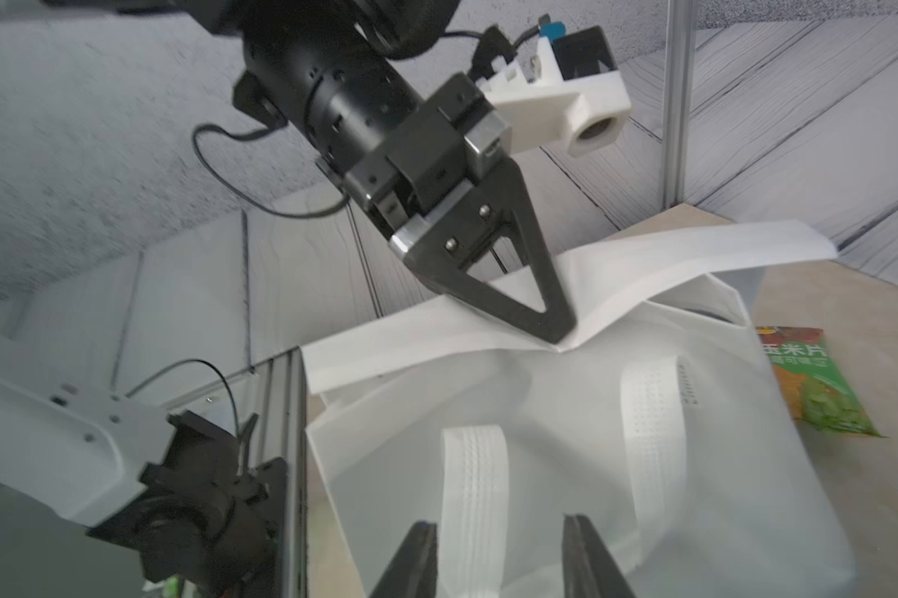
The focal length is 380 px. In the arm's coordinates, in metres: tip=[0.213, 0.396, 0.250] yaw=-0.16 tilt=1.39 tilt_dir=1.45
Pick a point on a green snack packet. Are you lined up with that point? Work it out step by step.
Green snack packet: pixel (809, 386)
Going straight down, the gripper lands: below the picture
Gap right in the picture ≈ 0.230 m
Gap up in the picture ≈ 0.177 m
Picture right, in the arm's axes = (cos(yaw), sin(yaw)) = (cos(-0.16), sin(-0.16)) = (0.987, -0.159)
Picture up, in the arm's axes = (-sin(yaw), cos(yaw)) = (0.159, 0.987)
Move = gap right · picture right + gap up · picture up = 0.230 · (0.987, -0.159) + 0.177 · (0.159, 0.987) = (0.255, 0.138) m
Goal = tip + move = (0.213, 0.396) + (0.255, 0.138) = (0.468, 0.534) m
Distance to move = √(0.255² + 0.138²) = 0.290 m
Lined up (within 0.02 m)? 0.290 ≥ 0.02, so no
